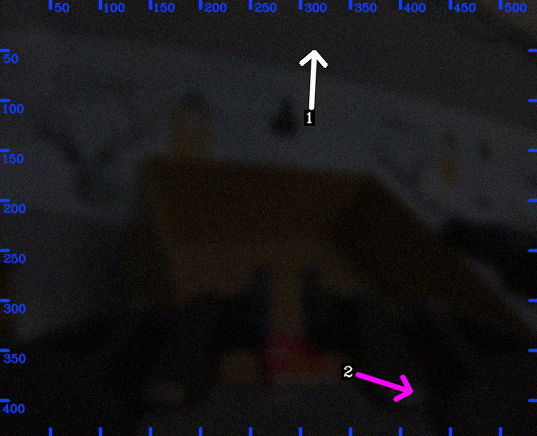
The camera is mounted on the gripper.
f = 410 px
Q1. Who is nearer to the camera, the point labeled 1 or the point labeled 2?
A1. point labeled 2

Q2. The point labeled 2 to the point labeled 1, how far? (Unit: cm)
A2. 69.4

